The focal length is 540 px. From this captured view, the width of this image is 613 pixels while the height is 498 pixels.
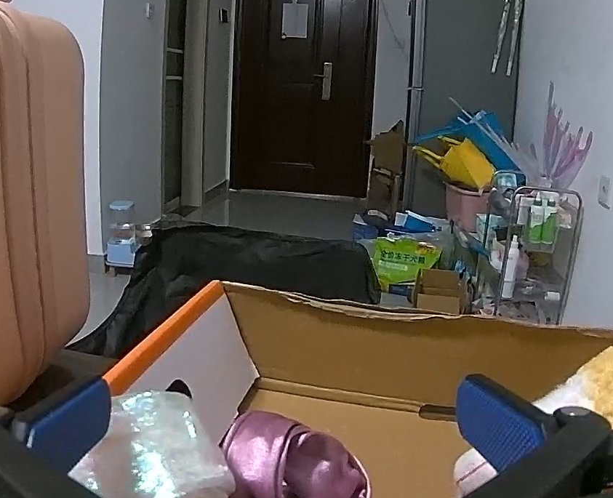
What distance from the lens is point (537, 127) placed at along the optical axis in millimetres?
2220

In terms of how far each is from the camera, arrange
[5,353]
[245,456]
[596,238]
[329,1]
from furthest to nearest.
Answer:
[329,1] > [596,238] > [5,353] > [245,456]

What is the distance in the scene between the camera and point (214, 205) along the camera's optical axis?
13.848 feet

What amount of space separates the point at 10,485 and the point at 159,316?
3.267 feet

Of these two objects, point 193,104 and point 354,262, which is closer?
point 354,262

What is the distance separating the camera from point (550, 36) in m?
2.02

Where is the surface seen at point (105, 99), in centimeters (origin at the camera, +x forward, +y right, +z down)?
(243.4, -96.8, -72.1)

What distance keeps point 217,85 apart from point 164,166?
1.06 metres

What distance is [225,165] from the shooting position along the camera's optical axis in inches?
184.85

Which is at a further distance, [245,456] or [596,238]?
[596,238]

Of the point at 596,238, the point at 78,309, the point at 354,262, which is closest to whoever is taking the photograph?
the point at 78,309

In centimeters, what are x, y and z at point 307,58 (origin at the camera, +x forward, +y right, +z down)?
(436.4, 1.4, -159.2)

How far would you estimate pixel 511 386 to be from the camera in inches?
12.12

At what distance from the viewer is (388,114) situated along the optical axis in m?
4.43

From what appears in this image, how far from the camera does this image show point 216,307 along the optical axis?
31.5 cm

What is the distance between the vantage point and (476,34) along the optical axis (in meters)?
2.52

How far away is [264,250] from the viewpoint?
1.06m

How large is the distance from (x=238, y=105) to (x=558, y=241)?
11.021ft

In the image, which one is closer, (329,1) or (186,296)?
(186,296)

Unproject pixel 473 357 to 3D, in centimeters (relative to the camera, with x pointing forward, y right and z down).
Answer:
(30.8, 9.9, 6.4)

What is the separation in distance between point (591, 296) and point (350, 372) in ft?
4.84

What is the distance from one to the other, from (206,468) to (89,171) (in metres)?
2.59

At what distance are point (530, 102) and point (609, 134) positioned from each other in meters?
0.96
